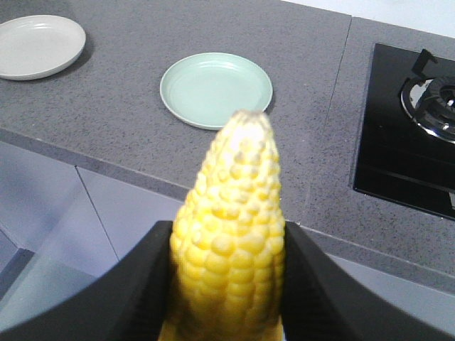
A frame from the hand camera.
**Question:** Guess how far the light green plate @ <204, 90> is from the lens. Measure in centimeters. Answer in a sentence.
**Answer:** In this image, the depth of the light green plate @ <204, 90> is roughly 65.0 cm.

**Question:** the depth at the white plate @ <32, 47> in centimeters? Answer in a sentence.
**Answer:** Looking through the camera, the white plate @ <32, 47> is about 71.2 cm away.

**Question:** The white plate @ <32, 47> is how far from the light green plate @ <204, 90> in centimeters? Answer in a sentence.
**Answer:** The vector from the light green plate @ <204, 90> to the white plate @ <32, 47> has a length of 36.9 cm.

